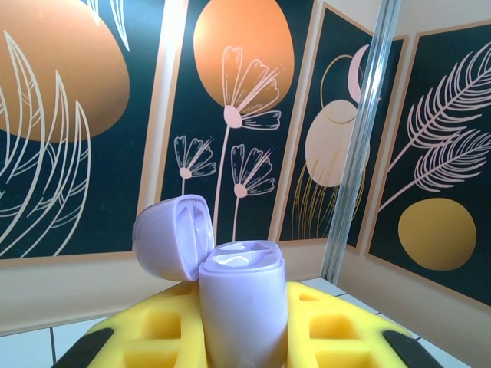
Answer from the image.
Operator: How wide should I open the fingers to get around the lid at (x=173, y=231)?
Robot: That'd be about 0.9 inches.
